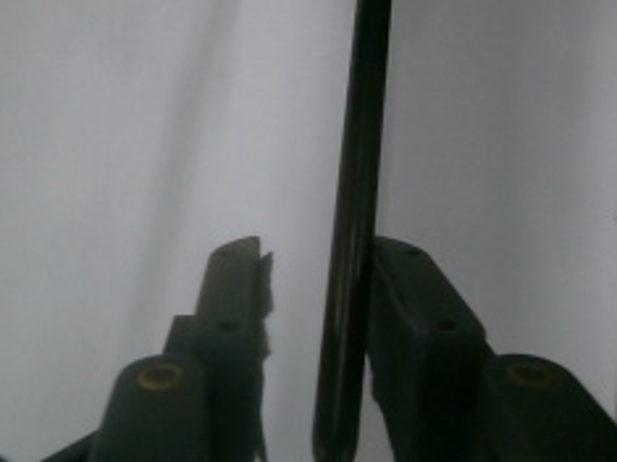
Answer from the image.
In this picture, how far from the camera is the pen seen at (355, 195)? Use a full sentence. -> Seen from the camera, the pen seen at (355, 195) lies at a depth of 97 mm.
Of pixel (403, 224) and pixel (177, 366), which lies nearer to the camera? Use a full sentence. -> Of pixel (177, 366) and pixel (403, 224), the one nearer the lens is pixel (177, 366).
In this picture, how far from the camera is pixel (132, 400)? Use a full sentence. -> Measured from the camera, pixel (132, 400) is 66 mm away.
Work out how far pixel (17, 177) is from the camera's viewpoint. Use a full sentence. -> From the look of it, pixel (17, 177) is 166 mm from the camera.
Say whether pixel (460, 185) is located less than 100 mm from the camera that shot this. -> Nope.
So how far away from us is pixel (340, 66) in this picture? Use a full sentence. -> In this image, the depth of pixel (340, 66) is roughly 192 mm.
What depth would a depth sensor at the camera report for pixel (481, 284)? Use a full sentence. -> Measured from the camera, pixel (481, 284) is 180 mm away.
